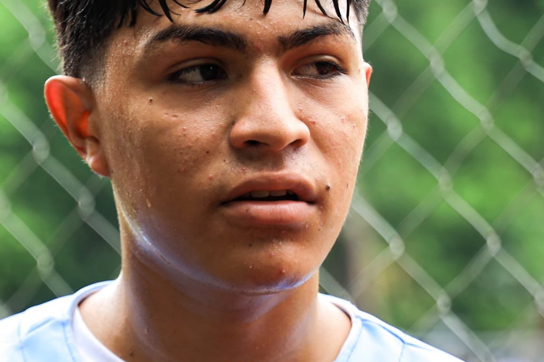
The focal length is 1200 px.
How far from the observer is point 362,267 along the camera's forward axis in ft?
54.8

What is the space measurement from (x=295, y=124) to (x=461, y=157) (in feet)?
8.32

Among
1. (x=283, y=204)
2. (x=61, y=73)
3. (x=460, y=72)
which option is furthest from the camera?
(x=460, y=72)

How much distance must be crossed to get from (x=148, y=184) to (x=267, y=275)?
198 millimetres

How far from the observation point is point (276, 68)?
1.52 meters

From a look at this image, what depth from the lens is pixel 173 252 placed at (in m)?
1.58

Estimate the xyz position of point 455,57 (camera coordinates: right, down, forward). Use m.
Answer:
(2.44, -1.65, 16.18)

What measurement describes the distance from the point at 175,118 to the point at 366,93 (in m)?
0.30

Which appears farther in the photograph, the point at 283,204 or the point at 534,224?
the point at 534,224

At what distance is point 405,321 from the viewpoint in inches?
731

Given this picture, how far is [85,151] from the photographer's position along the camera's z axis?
1752mm

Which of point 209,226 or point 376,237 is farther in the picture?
point 376,237

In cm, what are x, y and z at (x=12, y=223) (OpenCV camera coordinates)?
(-271, 44, 1244)

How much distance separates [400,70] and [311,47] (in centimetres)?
1439

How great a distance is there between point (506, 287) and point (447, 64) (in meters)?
4.19

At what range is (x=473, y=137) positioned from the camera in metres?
11.2

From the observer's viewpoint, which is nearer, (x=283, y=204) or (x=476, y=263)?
(x=283, y=204)

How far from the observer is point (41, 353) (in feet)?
5.71

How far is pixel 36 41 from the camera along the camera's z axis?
2278 mm

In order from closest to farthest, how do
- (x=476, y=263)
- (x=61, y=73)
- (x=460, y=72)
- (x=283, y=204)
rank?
(x=283, y=204)
(x=61, y=73)
(x=476, y=263)
(x=460, y=72)

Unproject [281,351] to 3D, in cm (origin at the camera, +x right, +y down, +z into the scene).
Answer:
(1, 25, 171)

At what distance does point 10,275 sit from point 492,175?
6.82m

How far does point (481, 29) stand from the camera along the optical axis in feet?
52.6
